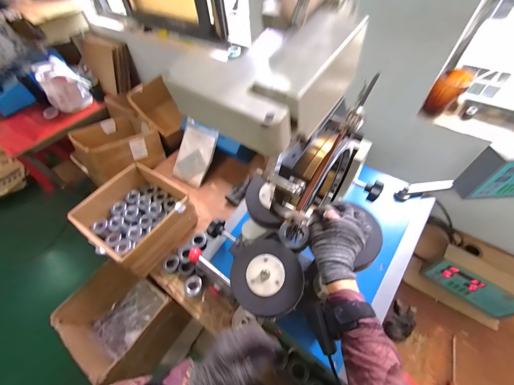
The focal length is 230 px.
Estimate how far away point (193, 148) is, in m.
1.068
